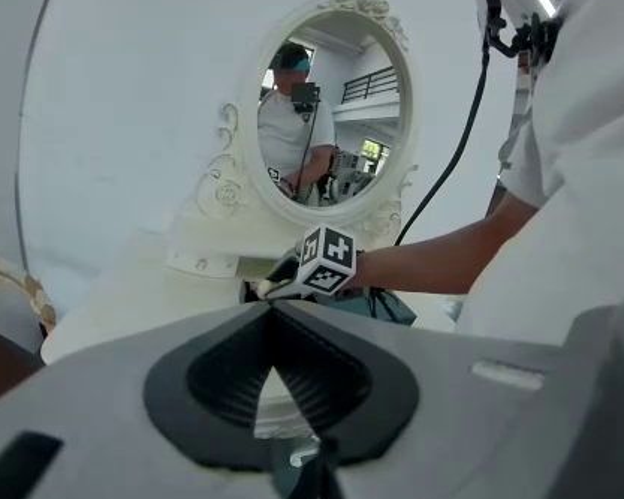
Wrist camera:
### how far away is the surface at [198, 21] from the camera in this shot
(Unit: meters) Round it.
0.33

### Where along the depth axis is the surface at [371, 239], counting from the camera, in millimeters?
797

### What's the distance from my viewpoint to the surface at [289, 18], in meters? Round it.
0.39

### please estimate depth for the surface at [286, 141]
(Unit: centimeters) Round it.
57

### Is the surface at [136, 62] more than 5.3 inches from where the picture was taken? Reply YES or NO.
YES

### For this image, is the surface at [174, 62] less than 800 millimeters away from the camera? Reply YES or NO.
YES

